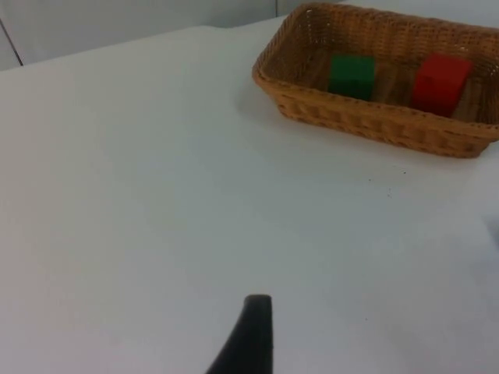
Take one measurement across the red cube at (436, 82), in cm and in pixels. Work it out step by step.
True span ≈ 5.0 cm
Edge pixels: (416, 77), (461, 90)
Span in pixels = sqrt((461 - 416)^2 + (90 - 77)^2) = 47 px
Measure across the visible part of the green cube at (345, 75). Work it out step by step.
True span ≈ 4.9 cm
Edge pixels: (330, 74), (373, 79)
Span in pixels = sqrt((373 - 330)^2 + (79 - 74)^2) = 43 px
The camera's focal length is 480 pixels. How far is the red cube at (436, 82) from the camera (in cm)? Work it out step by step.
Depth = focal length * true span / span in pixels = 480 * 5.0 / 47 = 51.1 cm
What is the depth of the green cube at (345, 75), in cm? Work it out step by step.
Depth = focal length * true span / span in pixels = 480 * 4.9 / 43 = 54.7 cm
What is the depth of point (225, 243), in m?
0.479
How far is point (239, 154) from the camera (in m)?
0.559
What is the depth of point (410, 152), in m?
0.549
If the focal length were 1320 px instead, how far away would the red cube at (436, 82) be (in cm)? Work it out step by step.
Depth = focal length * true span / span in pixels = 1320 * 5.0 / 47 = 140.4 cm
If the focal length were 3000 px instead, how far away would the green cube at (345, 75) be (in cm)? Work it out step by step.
Depth = focal length * true span / span in pixels = 3000 * 4.9 / 43 = 341.9 cm
